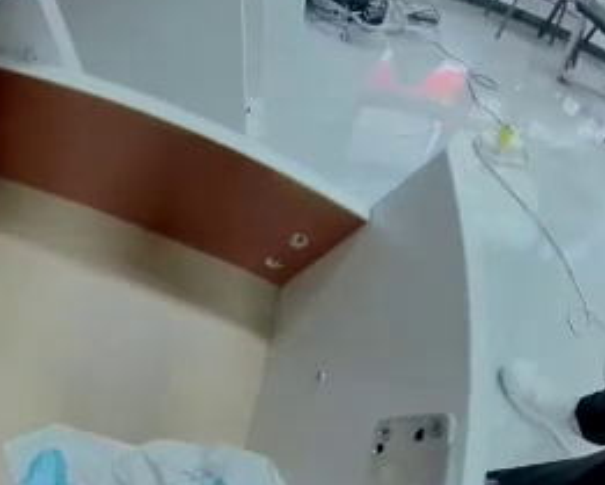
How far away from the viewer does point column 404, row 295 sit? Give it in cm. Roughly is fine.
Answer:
18 centimeters.
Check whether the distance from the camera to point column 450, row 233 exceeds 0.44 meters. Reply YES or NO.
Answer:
NO
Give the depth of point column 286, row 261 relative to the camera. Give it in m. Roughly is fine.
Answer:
The depth is 0.26 meters.
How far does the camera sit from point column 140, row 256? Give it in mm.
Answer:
Looks like 241 millimeters.
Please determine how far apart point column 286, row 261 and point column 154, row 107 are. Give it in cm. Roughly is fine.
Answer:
14 centimeters
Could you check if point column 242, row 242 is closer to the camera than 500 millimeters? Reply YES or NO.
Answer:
YES
